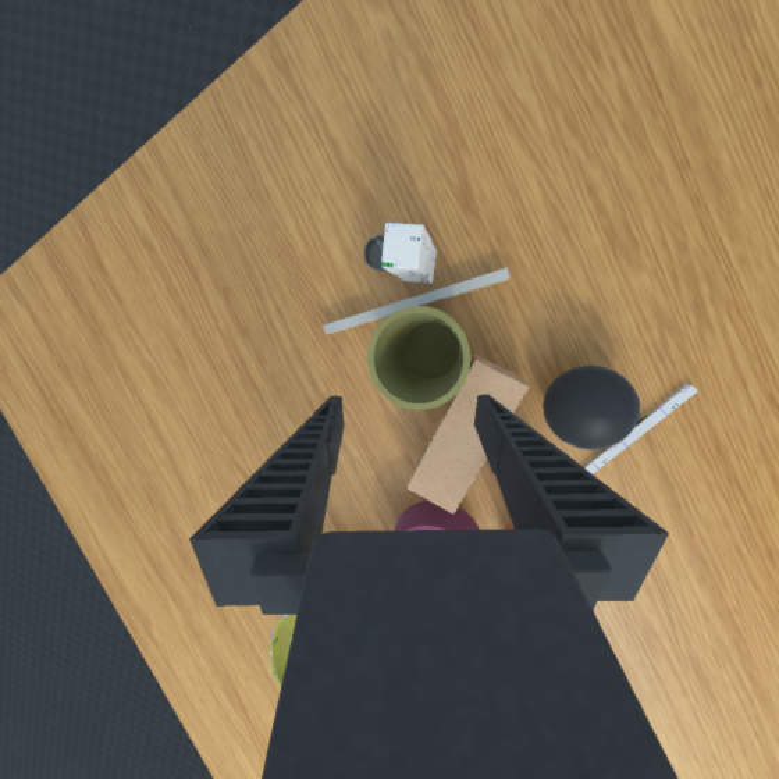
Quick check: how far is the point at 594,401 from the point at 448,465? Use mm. 120 millimeters
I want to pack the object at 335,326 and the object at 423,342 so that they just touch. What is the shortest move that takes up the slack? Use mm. 10 millimeters
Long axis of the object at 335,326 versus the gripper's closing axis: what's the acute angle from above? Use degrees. 15 deg
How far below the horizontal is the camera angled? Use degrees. 73 deg
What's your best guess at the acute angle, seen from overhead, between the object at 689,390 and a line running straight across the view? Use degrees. 49 deg
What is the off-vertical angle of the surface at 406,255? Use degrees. 90 deg
